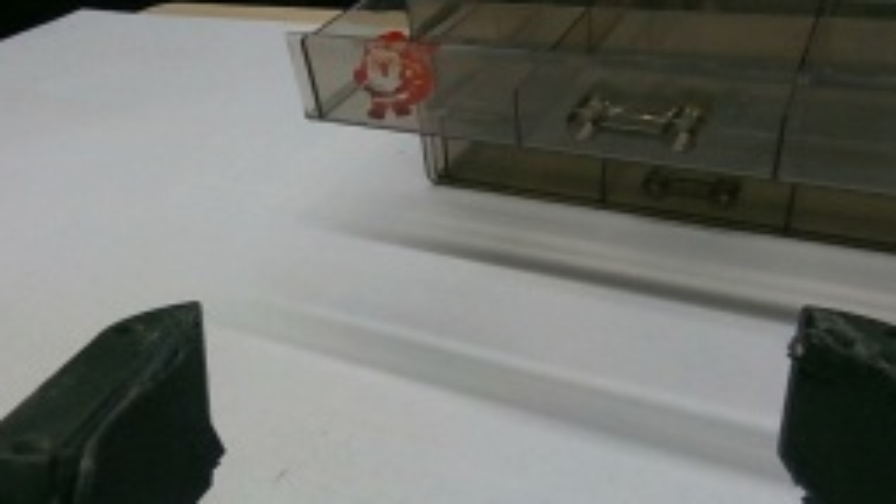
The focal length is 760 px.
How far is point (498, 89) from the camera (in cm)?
22.2
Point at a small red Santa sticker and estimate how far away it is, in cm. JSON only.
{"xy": [390, 75], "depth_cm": 23.7}
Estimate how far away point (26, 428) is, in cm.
6.5
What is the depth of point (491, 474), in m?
0.21
